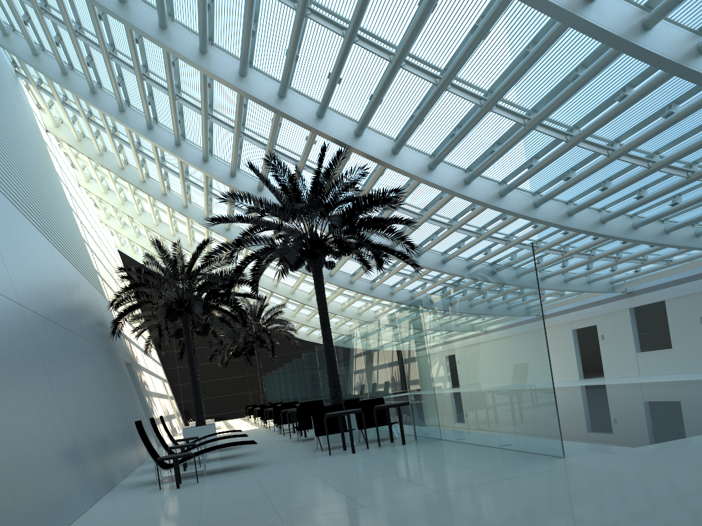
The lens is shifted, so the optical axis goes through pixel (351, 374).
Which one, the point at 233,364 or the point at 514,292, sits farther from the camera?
the point at 233,364

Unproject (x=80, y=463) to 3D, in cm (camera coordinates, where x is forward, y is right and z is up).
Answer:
(923, -417, -138)

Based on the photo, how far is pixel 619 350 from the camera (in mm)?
23688

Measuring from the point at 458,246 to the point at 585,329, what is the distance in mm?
16096

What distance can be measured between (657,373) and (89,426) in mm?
19420

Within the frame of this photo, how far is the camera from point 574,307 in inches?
1027

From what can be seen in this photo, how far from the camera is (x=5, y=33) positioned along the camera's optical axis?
703 inches

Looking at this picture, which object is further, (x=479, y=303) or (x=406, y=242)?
(x=406, y=242)

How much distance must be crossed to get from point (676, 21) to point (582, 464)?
6863 millimetres

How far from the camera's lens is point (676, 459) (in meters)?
6.16

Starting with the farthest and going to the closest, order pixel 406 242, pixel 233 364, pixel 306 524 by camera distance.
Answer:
pixel 233 364
pixel 406 242
pixel 306 524

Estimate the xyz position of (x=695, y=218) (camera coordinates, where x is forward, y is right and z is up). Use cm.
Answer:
(1476, 851, 384)

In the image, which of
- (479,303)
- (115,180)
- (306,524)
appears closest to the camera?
(306,524)

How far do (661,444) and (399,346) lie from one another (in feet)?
20.2

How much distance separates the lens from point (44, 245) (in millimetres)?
13352

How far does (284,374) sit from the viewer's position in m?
30.3

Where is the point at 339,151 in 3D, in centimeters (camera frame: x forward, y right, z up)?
(1403, -28, 523)

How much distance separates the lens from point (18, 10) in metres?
16.2

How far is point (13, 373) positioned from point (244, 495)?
3.31m

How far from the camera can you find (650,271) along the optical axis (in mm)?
20319

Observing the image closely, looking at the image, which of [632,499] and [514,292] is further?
[514,292]

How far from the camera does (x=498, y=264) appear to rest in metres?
8.12

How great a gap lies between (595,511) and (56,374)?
8607 mm
